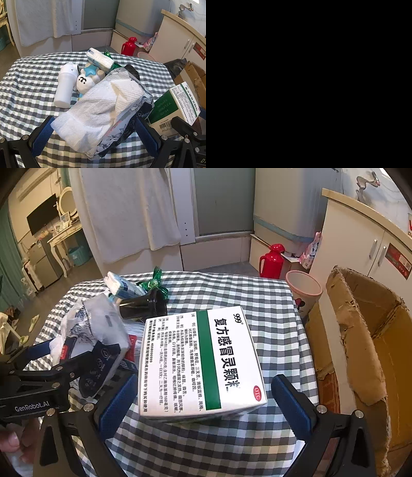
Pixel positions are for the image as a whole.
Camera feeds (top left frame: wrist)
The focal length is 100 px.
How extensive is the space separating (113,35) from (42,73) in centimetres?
122.6

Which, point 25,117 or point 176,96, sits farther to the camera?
point 25,117

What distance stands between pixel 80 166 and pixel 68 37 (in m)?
1.099

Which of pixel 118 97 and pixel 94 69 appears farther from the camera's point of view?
pixel 94 69

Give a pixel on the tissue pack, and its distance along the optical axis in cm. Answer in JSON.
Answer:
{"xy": [103, 108], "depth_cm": 9.3}

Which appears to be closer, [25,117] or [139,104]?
[139,104]

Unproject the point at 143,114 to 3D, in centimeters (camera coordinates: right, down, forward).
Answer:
(5.2, 3.7, 11.1)

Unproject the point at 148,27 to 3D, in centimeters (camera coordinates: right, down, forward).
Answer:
(48.1, -59.1, 79.3)

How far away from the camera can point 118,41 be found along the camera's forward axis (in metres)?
1.184

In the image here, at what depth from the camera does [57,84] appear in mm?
206

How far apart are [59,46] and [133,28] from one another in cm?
84.8

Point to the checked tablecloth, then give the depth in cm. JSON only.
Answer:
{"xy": [20, 79], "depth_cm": 19.0}

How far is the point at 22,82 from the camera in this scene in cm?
18.8

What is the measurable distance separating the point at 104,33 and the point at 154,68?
3.571 ft

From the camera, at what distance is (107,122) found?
9.2 centimetres

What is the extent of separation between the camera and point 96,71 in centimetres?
18.4

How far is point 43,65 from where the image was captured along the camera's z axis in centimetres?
23.4

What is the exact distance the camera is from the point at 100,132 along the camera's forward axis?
0.088 meters

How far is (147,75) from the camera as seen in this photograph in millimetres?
266
